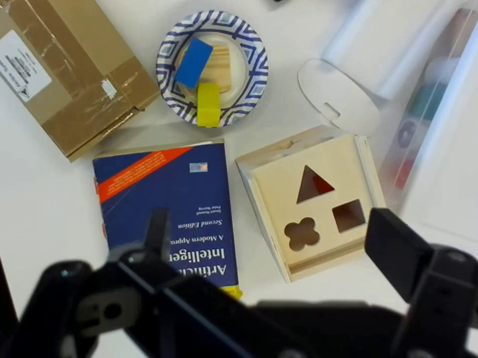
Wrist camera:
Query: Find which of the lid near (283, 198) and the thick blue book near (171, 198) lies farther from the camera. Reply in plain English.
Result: Of the lid near (283, 198) and the thick blue book near (171, 198), the one sitting further away is the thick blue book.
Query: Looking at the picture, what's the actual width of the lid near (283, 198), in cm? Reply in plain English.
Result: The lid near (283, 198) is roughly 12.6 cm across.
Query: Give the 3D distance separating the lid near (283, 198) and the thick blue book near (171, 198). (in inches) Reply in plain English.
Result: From the lid near (283, 198) to the thick blue book near (171, 198) it is 6.5 in.
